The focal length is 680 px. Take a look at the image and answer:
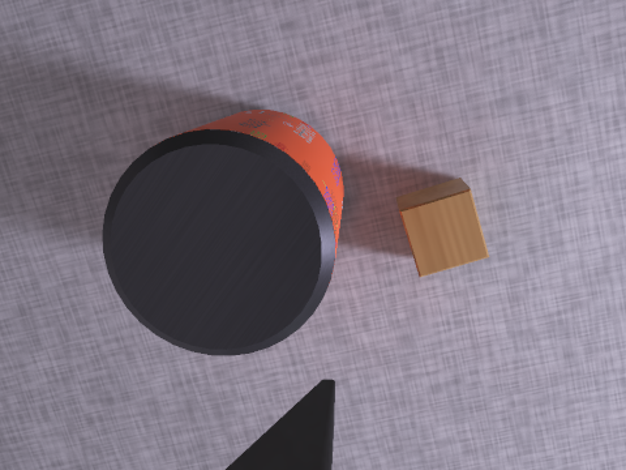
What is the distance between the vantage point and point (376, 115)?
1.010 feet

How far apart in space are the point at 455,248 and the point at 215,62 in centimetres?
13.5

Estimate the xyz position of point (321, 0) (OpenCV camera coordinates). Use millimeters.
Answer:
(4, -102, 298)

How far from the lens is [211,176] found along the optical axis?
8.17 inches

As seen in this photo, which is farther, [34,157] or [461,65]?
[34,157]

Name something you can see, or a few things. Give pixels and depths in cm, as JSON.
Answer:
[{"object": "can", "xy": [227, 233], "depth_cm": 21.1}, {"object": "cube", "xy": [442, 226], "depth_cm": 28.6}]

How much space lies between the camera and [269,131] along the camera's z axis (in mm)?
231

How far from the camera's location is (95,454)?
35.9cm

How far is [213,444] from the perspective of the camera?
1.159 feet

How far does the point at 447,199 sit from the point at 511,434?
5.38 inches

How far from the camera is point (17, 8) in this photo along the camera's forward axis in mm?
308

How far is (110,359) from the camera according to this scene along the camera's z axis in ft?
1.134

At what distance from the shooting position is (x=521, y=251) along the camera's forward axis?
1.043 feet

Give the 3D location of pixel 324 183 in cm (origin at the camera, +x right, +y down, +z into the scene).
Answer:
(0.4, -1.7, 22.8)

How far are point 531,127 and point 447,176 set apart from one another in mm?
43

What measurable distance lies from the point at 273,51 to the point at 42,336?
0.593 feet
